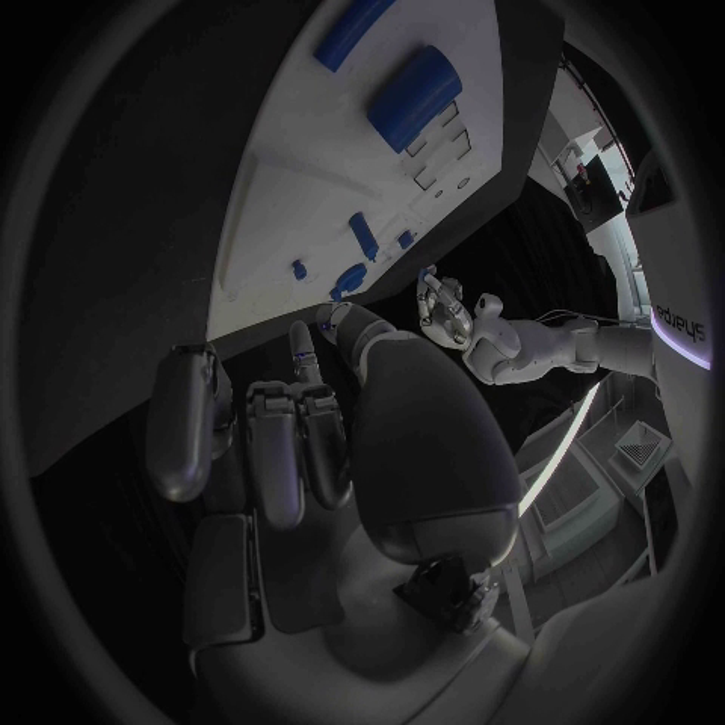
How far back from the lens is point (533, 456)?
87.7 in.
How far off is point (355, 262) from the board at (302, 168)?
8.5 in.
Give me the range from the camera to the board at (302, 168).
4.4 in.
